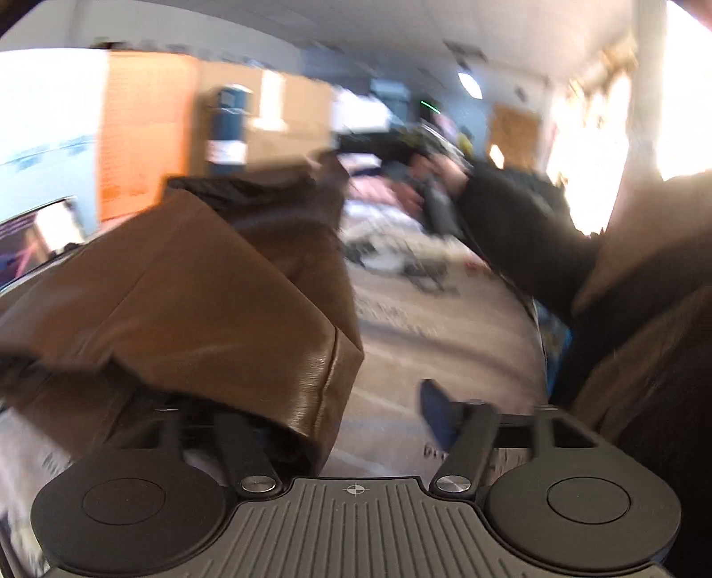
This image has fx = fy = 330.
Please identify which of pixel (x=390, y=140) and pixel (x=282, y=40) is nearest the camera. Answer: pixel (x=390, y=140)
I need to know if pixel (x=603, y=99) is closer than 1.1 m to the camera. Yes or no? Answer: no
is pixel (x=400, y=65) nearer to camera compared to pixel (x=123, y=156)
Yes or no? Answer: no
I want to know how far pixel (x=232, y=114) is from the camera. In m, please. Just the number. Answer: 0.50
